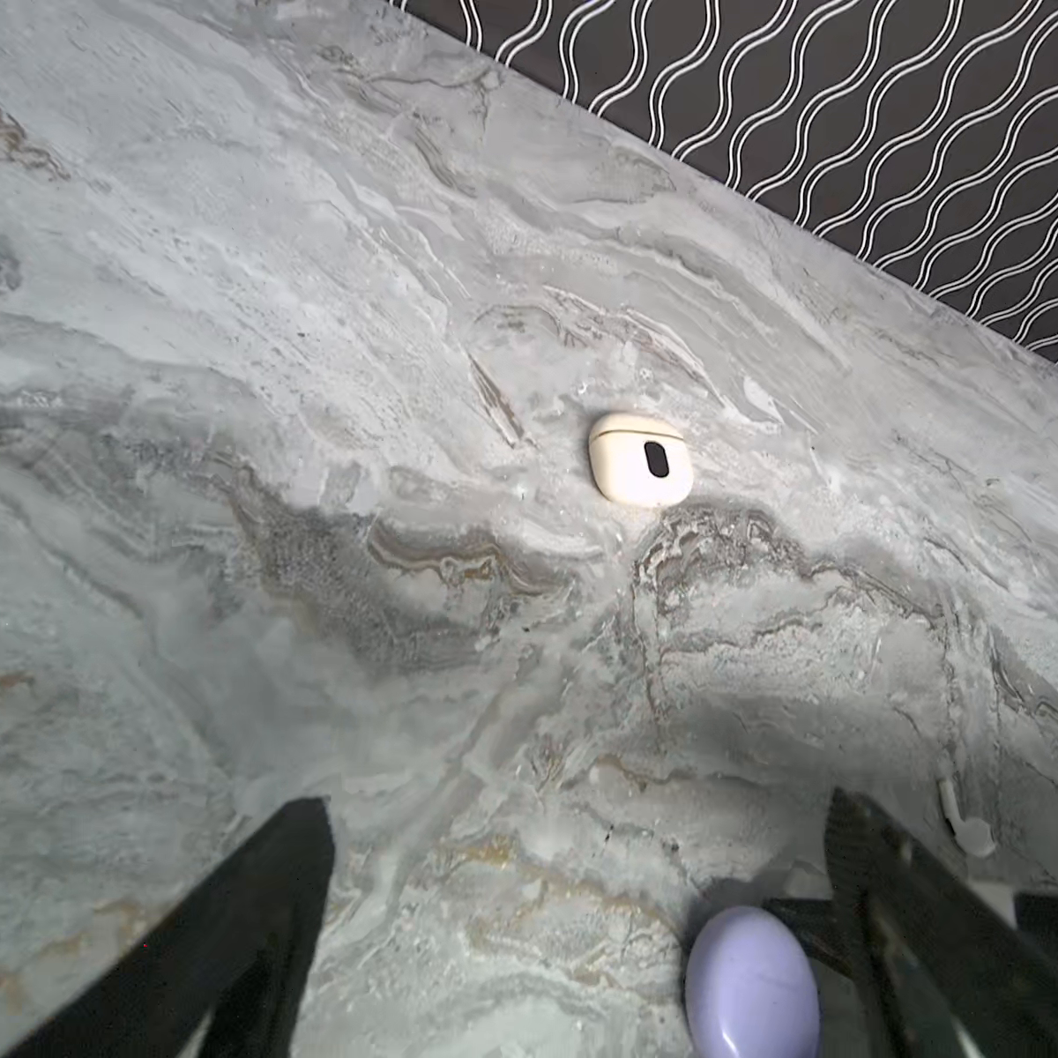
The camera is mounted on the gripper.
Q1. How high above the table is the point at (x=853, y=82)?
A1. Roughly 9.2 centimeters

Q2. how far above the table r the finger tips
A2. Roughly 12.4 centimeters

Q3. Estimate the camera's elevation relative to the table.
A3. Roughly 22.1 centimeters

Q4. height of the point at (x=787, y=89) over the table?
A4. Roughly 6.5 centimeters

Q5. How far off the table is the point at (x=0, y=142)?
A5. Roughly 0.0 centimeters

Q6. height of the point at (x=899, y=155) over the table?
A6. Roughly 6.8 centimeters

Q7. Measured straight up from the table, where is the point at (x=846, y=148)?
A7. Roughly 5.2 centimeters

